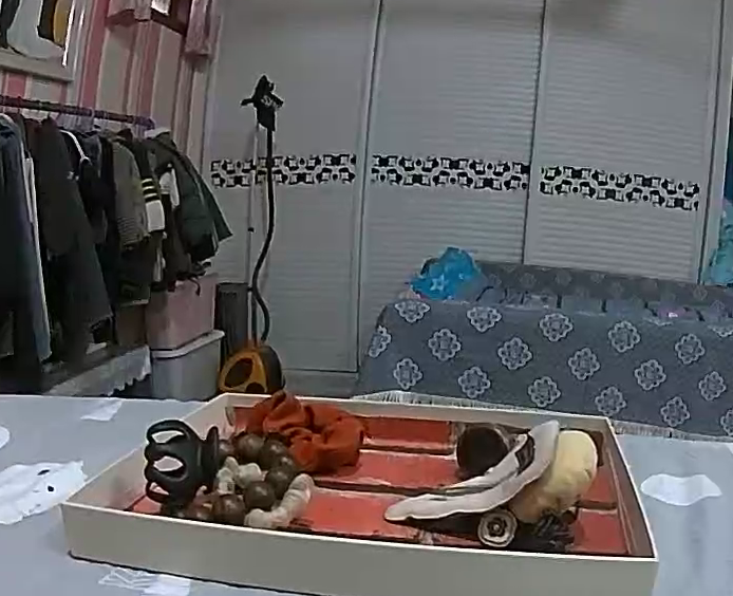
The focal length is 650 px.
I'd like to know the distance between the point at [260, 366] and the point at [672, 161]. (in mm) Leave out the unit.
2507
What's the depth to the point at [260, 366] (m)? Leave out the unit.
3.352
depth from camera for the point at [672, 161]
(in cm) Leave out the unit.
335.8
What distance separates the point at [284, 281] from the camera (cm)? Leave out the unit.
389.1
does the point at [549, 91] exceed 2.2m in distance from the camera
yes
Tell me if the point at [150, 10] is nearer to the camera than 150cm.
no
